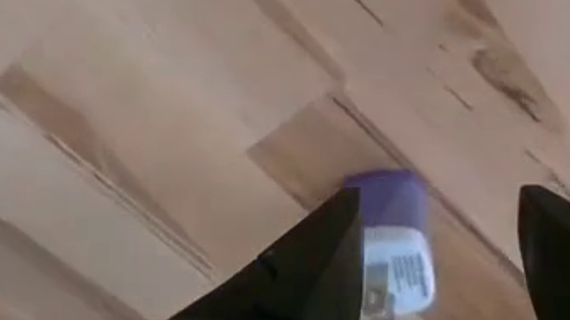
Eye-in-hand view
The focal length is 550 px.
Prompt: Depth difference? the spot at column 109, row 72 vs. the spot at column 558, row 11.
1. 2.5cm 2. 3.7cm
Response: 2.

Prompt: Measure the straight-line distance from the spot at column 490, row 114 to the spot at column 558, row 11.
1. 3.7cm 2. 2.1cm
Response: 1.

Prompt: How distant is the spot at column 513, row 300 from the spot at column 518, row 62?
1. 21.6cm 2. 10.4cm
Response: 2.

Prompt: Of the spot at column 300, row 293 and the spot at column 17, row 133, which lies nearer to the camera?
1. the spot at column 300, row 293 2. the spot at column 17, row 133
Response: 1.

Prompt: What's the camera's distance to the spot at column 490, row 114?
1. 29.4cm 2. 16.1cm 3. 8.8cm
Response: 2.

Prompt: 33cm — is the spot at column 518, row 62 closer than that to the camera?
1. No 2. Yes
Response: 2.

